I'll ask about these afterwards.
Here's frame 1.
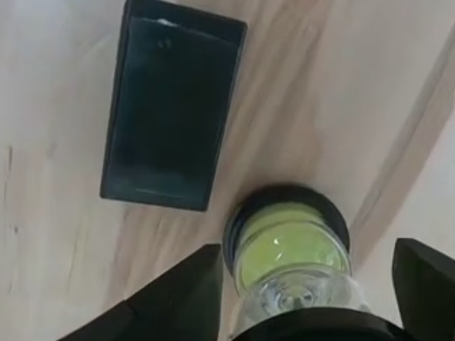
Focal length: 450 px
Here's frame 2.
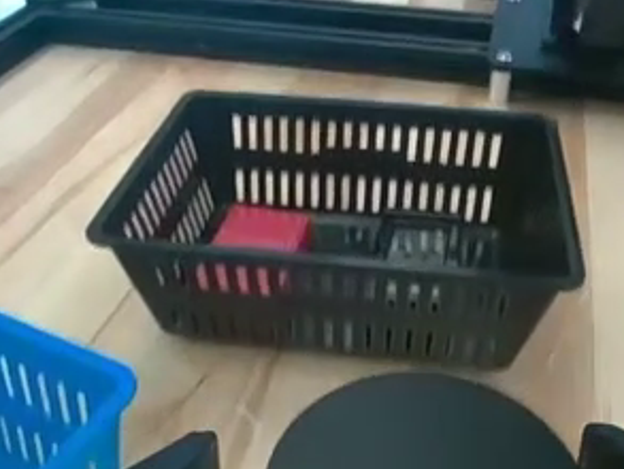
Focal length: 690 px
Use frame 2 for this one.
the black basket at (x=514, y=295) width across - 15.5 centimeters
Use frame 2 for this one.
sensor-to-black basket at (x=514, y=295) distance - 21.1 centimeters
